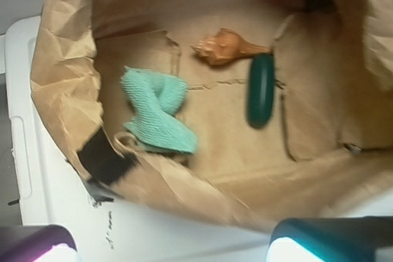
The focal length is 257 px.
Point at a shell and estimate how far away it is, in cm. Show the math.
Location: (224, 47)
Opposite edges: (225, 29), (235, 61)
Size in the image = sqrt((235 - 225)^2 + (61 - 29)^2) = 34 px
True size: about 3.1 cm
Depth = focal length * true size / size in the image = 257 * 3.1 / 34 = 23.4 cm
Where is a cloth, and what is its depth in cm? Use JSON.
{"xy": [154, 111], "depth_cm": 20.1}
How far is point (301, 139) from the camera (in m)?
0.247
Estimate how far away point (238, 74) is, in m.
0.256
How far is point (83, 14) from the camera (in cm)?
14.9
